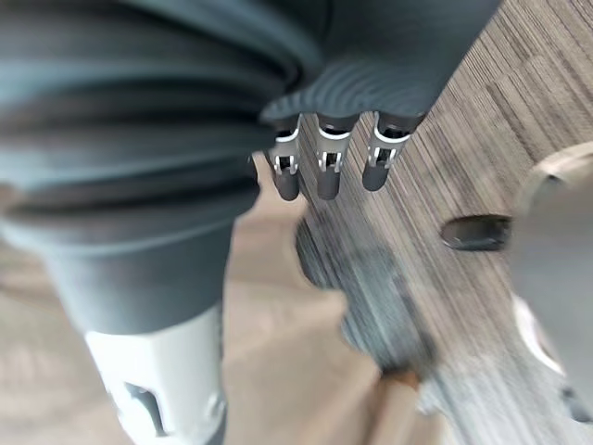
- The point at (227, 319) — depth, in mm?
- The camera sees the point at (227, 319) at a depth of 265 millimetres.
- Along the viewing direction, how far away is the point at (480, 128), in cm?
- Measured from the camera, the point at (480, 128) is 53.2 centimetres away.
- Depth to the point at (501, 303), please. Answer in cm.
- The point at (501, 303) lies at roughly 52.0 centimetres from the camera.
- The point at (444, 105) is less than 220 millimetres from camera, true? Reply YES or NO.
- NO.
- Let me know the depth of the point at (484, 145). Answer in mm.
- Measured from the camera, the point at (484, 145) is 529 millimetres away.
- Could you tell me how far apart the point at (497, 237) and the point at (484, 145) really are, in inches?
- The 3D distance between the point at (497, 237) and the point at (484, 145) comes to 7.0 inches.
